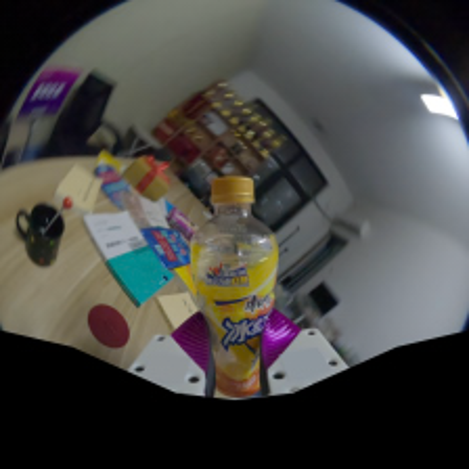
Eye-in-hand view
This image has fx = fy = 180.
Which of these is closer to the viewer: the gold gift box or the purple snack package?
gold gift box

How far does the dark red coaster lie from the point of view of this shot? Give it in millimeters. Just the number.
243

